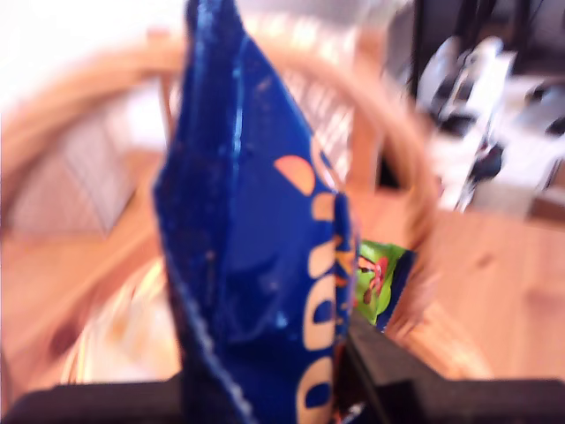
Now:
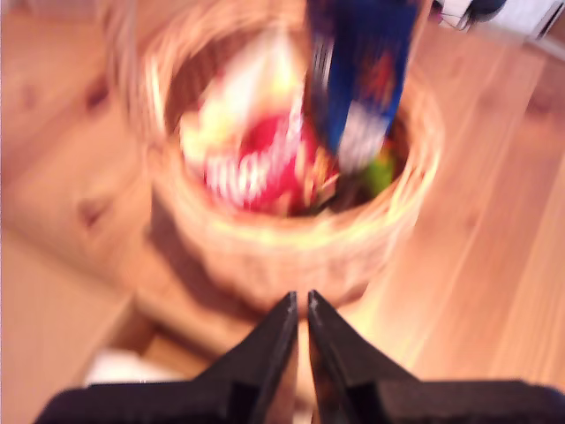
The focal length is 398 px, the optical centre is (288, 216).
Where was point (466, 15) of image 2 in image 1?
[470, 182]
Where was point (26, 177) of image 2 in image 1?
out of view
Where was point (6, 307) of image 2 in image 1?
out of view
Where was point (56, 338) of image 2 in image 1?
out of view
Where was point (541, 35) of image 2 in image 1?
[547, 186]
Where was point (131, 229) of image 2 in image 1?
out of view
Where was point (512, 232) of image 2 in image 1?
out of view
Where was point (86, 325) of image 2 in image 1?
out of view
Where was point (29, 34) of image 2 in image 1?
[10, 264]
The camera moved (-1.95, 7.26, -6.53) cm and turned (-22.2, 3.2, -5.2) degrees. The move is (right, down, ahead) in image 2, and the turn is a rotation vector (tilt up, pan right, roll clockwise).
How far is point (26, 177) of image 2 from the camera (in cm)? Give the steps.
Match in image 1: out of view, so can't triangulate
Estimated depth ≈ 36.7 cm
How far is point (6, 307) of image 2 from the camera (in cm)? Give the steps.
Match in image 1: out of view, so can't triangulate
Estimated depth ≈ 25.6 cm
